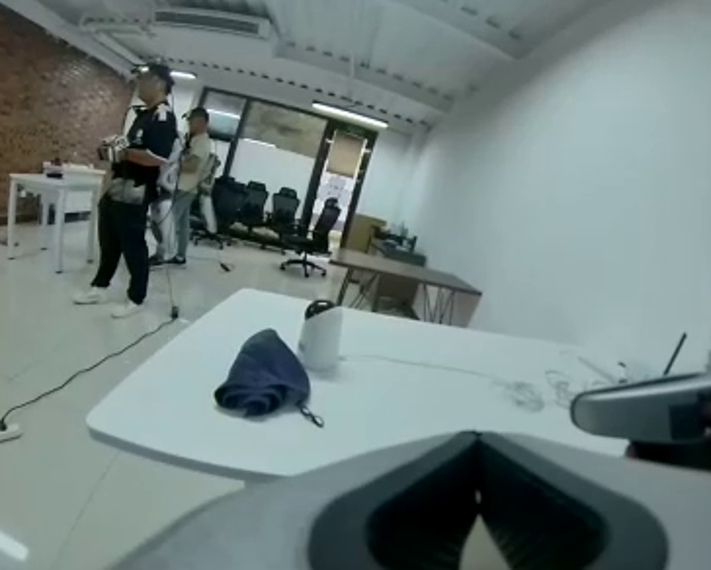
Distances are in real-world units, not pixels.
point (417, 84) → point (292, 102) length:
7.5 ft
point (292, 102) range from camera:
15.6 ft
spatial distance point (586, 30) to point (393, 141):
12.5 ft
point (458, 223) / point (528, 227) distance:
3.5 ft
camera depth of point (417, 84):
11.5 ft
